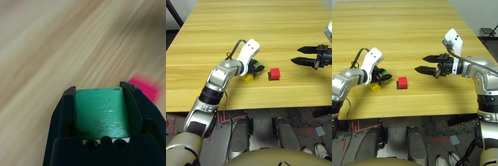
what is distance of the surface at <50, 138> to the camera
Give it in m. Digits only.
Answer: 0.079
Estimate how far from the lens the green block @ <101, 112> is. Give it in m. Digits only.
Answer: 0.110
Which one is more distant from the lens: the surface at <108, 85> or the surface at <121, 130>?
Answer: surface at <108, 85>
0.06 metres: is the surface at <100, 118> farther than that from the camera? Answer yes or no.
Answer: yes
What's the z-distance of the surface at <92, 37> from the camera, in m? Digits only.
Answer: 0.261
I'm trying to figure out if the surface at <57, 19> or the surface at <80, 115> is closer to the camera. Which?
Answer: surface at <80, 115>
